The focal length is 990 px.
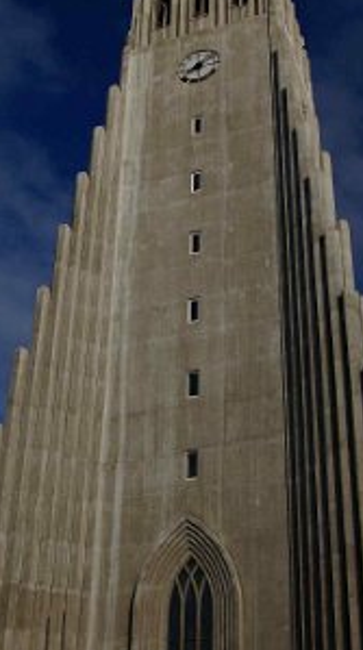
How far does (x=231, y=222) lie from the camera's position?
3133cm

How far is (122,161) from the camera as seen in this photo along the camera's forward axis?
1367 inches

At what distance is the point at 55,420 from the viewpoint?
28224 mm

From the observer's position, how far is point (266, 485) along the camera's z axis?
2592cm

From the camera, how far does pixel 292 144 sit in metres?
30.9

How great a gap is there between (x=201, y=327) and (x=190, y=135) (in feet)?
26.0

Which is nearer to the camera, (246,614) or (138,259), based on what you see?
(246,614)

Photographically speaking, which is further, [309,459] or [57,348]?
[57,348]

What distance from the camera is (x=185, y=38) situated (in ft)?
122

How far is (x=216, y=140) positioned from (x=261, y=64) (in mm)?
3320

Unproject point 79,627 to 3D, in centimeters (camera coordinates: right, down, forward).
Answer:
(-266, 787, 2530)

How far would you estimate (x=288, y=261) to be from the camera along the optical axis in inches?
1145

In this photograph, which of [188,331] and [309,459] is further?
[188,331]

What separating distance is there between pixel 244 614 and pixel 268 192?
1325 centimetres

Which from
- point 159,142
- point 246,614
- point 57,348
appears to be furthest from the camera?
point 159,142

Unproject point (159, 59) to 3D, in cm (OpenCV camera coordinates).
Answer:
(-81, -970, 3721)

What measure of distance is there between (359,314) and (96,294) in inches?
349

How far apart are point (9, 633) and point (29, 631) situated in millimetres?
509

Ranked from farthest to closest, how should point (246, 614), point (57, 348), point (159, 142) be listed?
point (159, 142) > point (57, 348) > point (246, 614)

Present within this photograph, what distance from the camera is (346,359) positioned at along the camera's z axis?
25.3 metres

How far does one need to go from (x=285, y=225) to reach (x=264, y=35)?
29.5 ft

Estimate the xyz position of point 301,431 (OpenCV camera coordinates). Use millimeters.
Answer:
(3109, 2773, 25742)

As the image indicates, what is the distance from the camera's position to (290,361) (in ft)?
89.5
